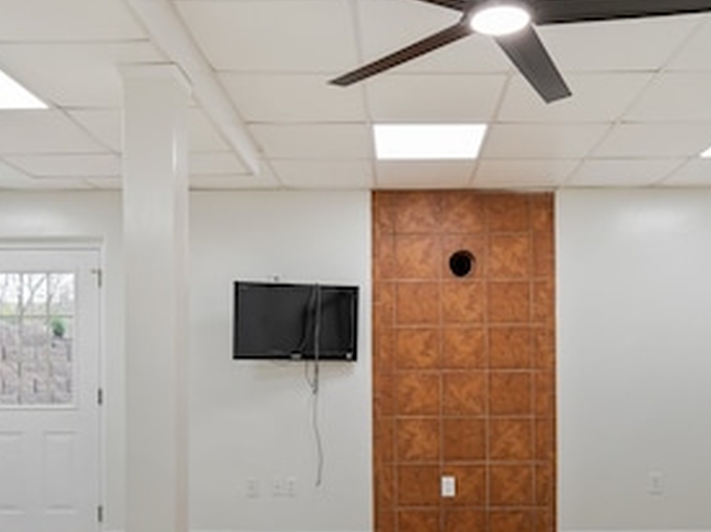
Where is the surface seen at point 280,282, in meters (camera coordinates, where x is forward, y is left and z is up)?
(5.23, 0.49, -0.13)

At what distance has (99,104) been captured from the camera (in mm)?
3704

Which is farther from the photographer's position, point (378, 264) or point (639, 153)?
point (378, 264)

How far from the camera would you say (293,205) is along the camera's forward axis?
17.6 feet

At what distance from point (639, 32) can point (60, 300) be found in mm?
4118

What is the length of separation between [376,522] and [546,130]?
9.02 feet

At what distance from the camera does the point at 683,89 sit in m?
3.49

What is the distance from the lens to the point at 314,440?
5.13 meters

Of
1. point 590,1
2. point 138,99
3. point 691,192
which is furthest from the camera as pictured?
point 691,192

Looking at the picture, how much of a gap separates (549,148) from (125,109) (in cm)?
238

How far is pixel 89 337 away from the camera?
5.35 metres

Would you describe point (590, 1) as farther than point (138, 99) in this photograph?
No

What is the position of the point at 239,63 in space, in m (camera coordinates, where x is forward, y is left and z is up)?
(3.32, 0.47, 0.81)

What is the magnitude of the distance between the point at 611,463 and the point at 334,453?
189cm

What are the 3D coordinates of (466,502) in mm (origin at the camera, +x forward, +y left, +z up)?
(5020, -760, -1614)

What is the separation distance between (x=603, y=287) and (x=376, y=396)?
1.73 m

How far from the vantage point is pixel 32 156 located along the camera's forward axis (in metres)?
4.59

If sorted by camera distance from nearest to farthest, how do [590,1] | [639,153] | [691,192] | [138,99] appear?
[590,1] → [138,99] → [639,153] → [691,192]

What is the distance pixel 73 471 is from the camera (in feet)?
17.1

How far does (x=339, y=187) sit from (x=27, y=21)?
2.67 metres

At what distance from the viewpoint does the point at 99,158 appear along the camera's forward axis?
4635 millimetres

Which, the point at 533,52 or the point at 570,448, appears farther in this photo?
the point at 570,448

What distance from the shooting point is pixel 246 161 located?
4.50m
